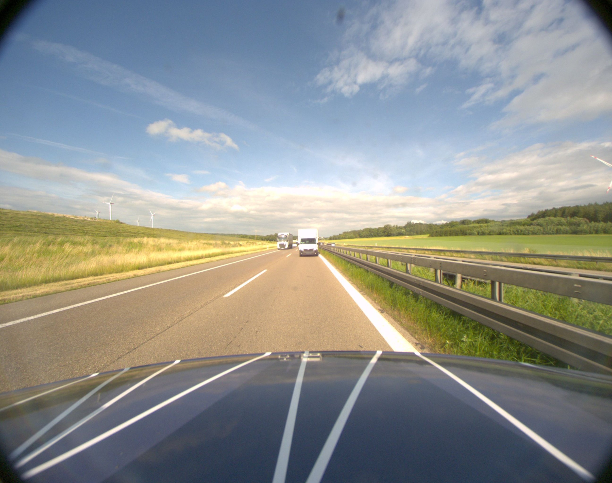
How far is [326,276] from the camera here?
10171mm

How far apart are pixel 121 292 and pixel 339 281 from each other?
8515 millimetres

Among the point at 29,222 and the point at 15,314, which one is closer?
the point at 15,314

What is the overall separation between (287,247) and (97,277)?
37.9 meters

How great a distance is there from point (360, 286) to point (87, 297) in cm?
962

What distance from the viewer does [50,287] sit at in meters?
9.84

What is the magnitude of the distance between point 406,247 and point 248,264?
2832 cm

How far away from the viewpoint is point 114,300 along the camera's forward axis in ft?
23.0

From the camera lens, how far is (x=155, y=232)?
67.6m

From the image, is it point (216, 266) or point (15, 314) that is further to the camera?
point (216, 266)

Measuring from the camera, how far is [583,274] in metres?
11.0

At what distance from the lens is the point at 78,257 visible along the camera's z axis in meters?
19.5

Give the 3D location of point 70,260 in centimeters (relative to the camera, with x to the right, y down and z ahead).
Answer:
(-1825, 127, 1656)

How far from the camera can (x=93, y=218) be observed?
250ft

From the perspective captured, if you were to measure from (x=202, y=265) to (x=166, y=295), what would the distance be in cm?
1153

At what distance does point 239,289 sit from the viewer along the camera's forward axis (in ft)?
25.6

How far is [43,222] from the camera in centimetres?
4218

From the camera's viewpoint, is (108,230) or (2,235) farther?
(108,230)

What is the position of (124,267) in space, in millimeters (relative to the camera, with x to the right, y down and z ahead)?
(-12777, 1633, 15011)

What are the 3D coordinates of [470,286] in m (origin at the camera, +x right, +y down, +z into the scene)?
(2.40, 0.63, 3.16)

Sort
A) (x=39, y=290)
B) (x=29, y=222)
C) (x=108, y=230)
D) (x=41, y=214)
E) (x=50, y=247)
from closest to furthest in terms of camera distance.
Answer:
(x=39, y=290) → (x=50, y=247) → (x=29, y=222) → (x=108, y=230) → (x=41, y=214)

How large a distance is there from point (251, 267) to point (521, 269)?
17.0 meters

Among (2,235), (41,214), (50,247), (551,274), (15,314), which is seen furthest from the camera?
(41,214)
